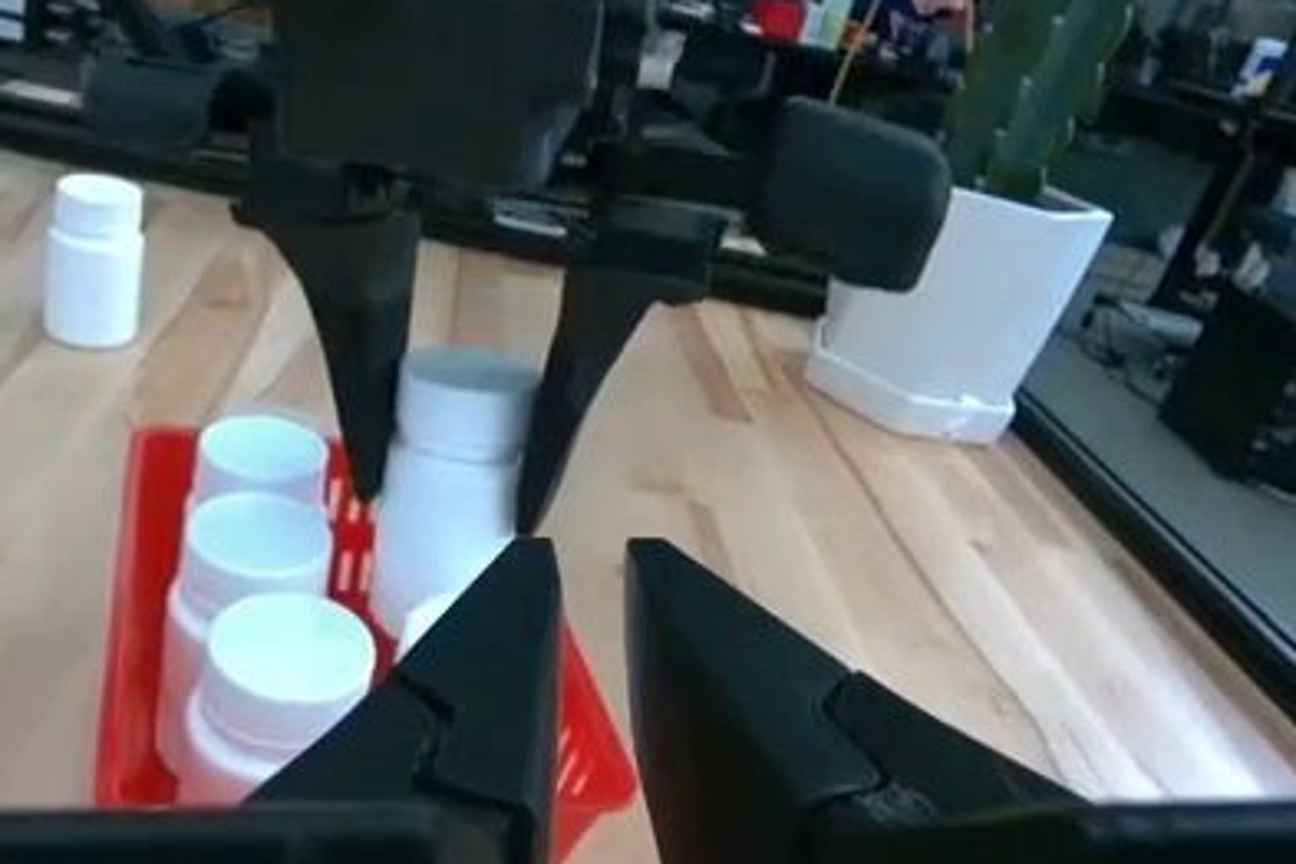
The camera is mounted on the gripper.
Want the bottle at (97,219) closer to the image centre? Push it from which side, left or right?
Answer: Left.
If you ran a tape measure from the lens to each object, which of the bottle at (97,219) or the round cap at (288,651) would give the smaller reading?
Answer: The round cap.
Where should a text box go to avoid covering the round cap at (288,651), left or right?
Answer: Right.
